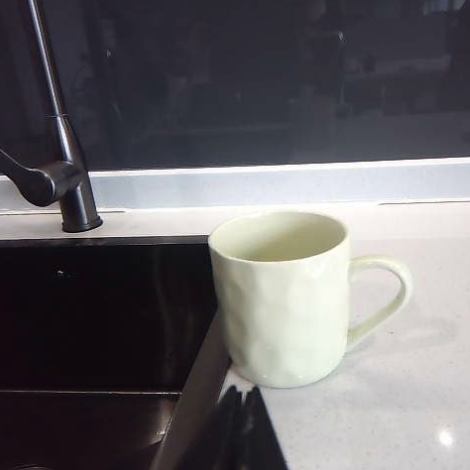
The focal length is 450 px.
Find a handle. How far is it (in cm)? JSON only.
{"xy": [365, 262], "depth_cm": 27.1}
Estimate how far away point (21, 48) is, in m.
0.59
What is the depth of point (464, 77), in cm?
56.4
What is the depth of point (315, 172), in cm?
59.9
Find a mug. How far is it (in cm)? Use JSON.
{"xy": [286, 271], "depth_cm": 24.2}
